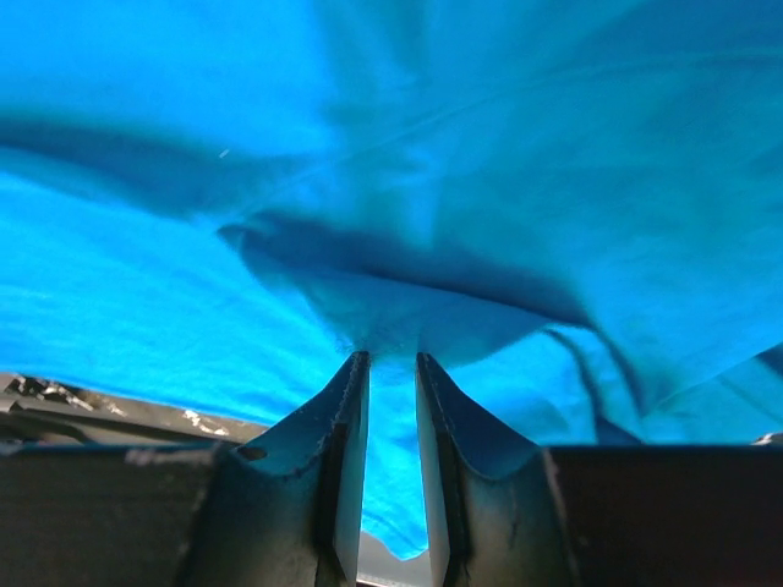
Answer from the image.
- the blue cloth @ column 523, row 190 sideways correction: 4cm to the right.
